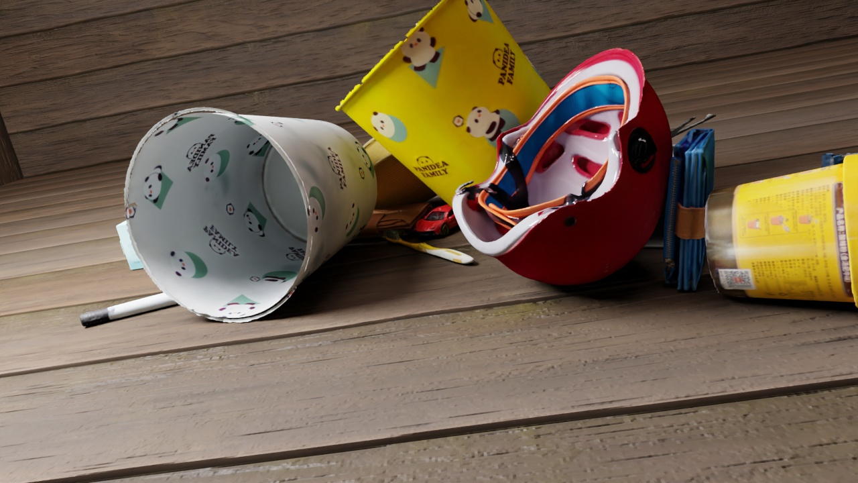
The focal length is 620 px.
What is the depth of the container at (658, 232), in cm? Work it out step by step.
Endpoints: (712, 178), (649, 248)
Real span ≈ 10.7 cm
Span in the image = √((712 − 649)² + (248 − 178)²) = 94 px
Distance from the camera = focal length × real span / span in the image = 620 × 10.7 / 94 = 70.6 cm
